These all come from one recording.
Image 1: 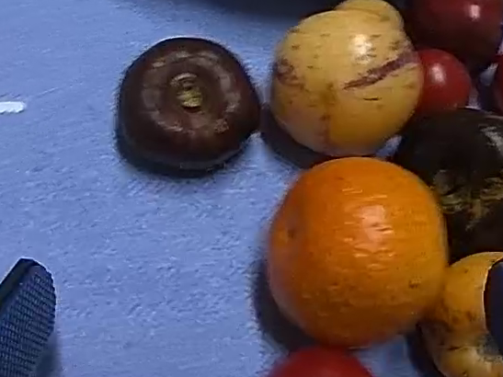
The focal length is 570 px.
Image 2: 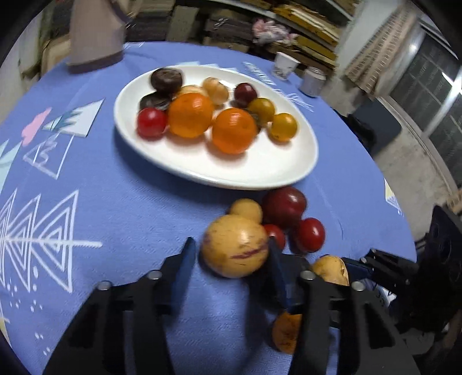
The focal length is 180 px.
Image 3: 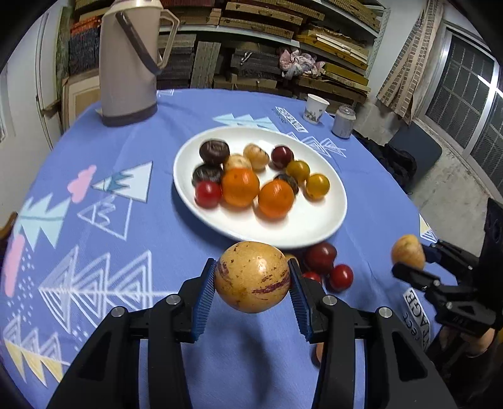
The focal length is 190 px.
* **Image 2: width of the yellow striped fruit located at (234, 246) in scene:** 4cm
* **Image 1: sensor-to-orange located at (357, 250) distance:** 12cm
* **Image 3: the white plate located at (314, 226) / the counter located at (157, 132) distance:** 36cm
